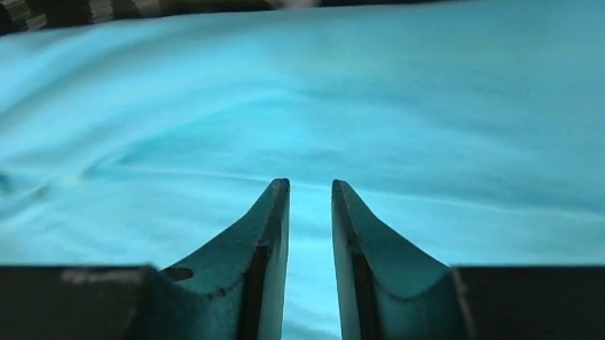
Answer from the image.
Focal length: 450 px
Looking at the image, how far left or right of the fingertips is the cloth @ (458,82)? Close to 57 mm to the right.
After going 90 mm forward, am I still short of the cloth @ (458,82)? Nope.
